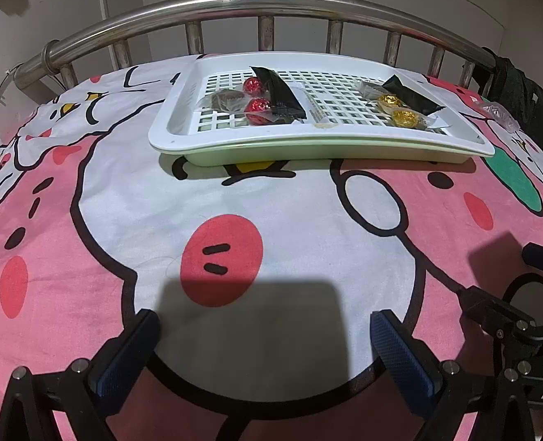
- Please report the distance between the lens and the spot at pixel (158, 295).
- 116 mm
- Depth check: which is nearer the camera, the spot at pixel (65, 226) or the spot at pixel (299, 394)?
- the spot at pixel (299, 394)
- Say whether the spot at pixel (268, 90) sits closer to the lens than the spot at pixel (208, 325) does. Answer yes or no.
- no
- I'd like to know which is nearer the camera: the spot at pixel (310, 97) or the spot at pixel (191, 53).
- the spot at pixel (310, 97)
